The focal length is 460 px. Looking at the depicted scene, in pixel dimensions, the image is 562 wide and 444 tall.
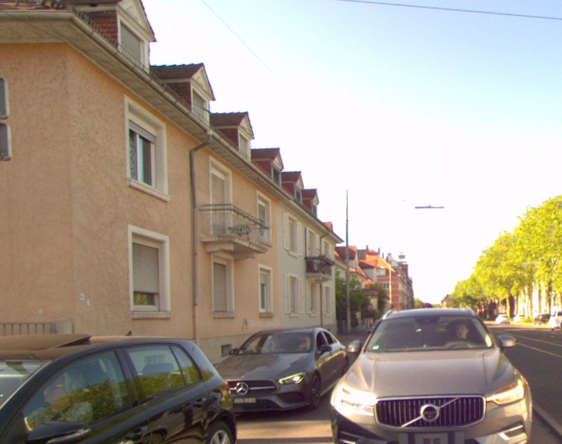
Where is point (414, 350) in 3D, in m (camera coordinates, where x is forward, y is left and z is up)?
(6.61, -1.98, -1.91)

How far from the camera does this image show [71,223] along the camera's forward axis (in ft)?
37.1

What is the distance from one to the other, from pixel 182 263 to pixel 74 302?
4.26 m

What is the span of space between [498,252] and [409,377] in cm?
7500

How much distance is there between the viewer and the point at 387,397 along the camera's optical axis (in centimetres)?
368

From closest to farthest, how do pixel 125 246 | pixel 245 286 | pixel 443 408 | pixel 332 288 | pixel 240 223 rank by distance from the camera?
pixel 443 408 < pixel 125 246 < pixel 240 223 < pixel 245 286 < pixel 332 288

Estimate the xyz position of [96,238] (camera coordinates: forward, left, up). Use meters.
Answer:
(11.89, 3.75, -0.48)

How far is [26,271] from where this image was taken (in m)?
11.2

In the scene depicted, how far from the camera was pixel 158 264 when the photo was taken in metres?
14.2

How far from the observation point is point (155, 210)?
46.3 ft

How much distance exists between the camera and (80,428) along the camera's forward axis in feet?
11.3

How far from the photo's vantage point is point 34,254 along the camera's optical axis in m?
11.3

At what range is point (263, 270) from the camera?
21.2 metres

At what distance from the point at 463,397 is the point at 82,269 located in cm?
959

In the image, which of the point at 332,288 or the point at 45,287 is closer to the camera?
the point at 45,287

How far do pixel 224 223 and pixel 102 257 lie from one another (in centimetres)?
679

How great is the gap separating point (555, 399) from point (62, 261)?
10.1 m

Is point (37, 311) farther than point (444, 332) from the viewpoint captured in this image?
Yes

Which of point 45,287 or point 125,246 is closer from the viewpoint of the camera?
point 45,287

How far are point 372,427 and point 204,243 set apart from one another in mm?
12917

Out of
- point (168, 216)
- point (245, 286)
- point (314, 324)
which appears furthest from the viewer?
point (314, 324)

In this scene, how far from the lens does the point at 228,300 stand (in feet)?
58.9

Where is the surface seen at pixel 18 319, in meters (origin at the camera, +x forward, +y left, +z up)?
(11.14, 5.03, -2.12)
